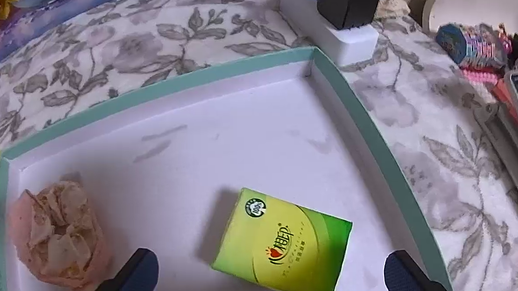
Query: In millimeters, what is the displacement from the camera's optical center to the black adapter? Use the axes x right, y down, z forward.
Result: (65, -137, 183)
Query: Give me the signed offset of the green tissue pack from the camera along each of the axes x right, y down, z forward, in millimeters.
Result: (8, 37, 135)
